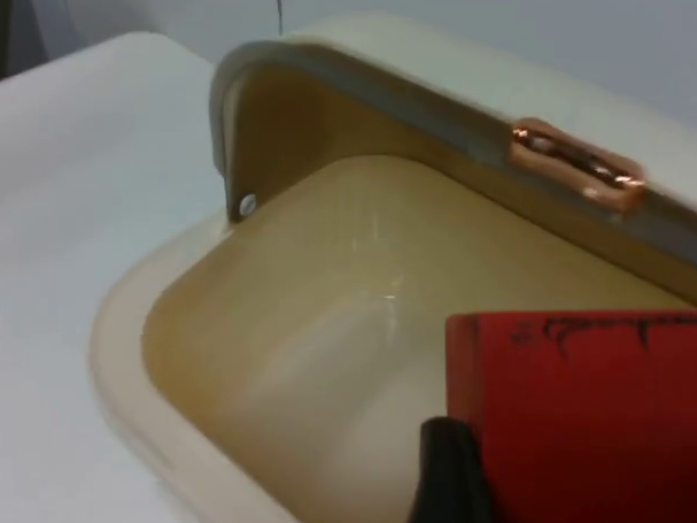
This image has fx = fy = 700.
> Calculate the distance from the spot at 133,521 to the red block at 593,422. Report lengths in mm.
341mm
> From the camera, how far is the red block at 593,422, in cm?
9.5cm
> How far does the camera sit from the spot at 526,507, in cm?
9.4cm
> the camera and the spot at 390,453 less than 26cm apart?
no
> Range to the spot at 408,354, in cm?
45.7cm
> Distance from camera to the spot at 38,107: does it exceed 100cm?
no
